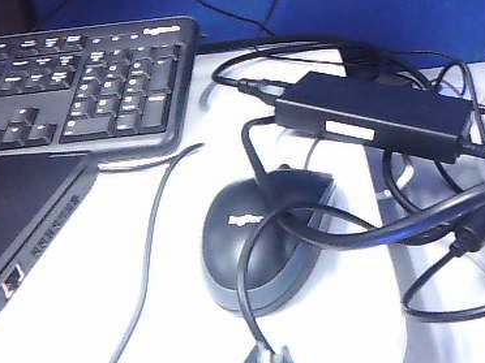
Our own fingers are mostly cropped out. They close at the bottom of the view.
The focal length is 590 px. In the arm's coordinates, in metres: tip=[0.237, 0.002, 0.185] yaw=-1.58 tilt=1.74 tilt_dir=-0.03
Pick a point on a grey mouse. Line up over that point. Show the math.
Grey mouse: at (283, 260)
Where the gripper would land: below the image
Offset right in the image ~ -0.024 m
Offset up in the image ~ 0.146 m
Image right, in the arm's axes = (cos(yaw), sin(yaw)) = (cos(-1.58), sin(-1.58)) = (-0.009, -1.000)
Image up, in the arm's axes = (-sin(yaw), cos(yaw)) = (1.000, -0.009)
Move = offset right * image right + offset up * image up = -0.024 * (-0.009, -1.000) + 0.146 * (1.000, -0.009) = (0.146, 0.023) m
New position = tip + move = (0.237, 0.002) + (0.146, 0.023) = (0.383, 0.025) m
Length of the move = sqrt(0.146**2 + 0.023**2) = 0.148 m
Lined up before the move (within 0.02 m)? 0.148 >= 0.02, so no
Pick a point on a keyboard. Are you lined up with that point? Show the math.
Keyboard: at (101, 90)
Where the gripper would land: below the image
Offset right in the image ~ -0.178 m
Offset up in the image ~ 0.351 m
Image right, in the arm's axes = (cos(yaw), sin(yaw)) = (cos(-1.58), sin(-1.58)) = (-0.009, -1.000)
Image up, in the arm's axes = (-sin(yaw), cos(yaw)) = (1.000, -0.009)
Move = offset right * image right + offset up * image up = -0.178 * (-0.009, -1.000) + 0.351 * (1.000, -0.009) = (0.353, 0.175) m
New position = tip + move = (0.237, 0.002) + (0.353, 0.175) = (0.590, 0.177) m
Length of the move = sqrt(0.353**2 + 0.175**2) = 0.394 m
Lined up (within 0.02 m)? 0.394 >= 0.02, so no
